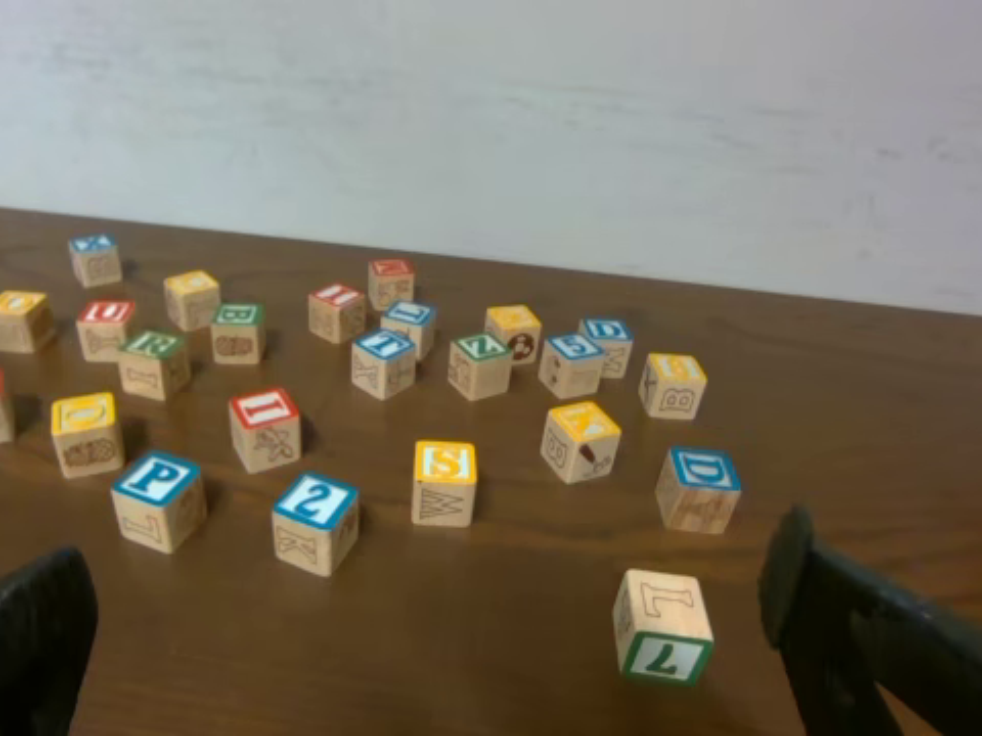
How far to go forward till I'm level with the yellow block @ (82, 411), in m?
0.226 m more.
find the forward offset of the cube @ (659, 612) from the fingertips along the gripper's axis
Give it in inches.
The cube @ (659, 612): 4.9 in.
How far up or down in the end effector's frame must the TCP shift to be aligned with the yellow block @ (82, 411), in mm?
Move the gripper 92 mm down.
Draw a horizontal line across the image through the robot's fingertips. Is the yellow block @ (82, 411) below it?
No.
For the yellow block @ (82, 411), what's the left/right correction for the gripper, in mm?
Approximately 177 mm left.
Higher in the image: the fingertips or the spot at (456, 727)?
The fingertips are higher in the image.
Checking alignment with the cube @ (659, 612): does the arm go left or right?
Right!
